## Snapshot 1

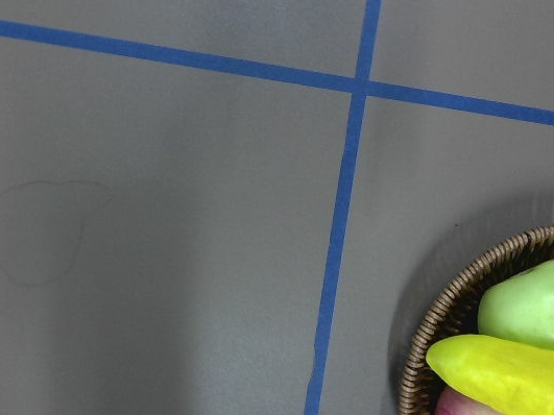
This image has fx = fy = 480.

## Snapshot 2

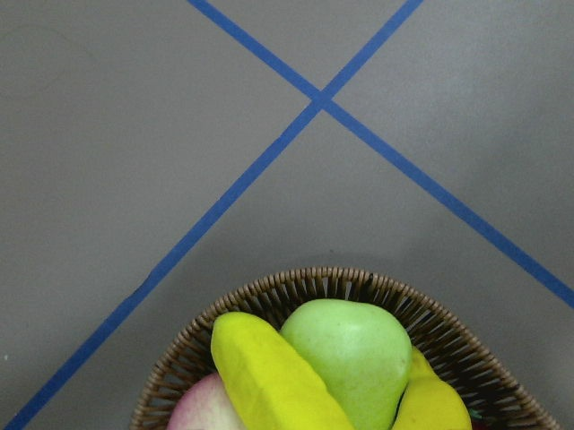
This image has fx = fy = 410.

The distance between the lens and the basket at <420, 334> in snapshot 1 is 292 millimetres.
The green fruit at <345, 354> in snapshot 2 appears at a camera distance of 211 millimetres.
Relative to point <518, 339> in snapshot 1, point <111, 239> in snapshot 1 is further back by 48 millimetres.
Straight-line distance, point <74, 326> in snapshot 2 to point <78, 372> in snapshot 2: 31 millimetres.
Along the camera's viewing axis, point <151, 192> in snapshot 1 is 320 millimetres out.
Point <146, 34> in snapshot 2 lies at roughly 326 millimetres from the camera.
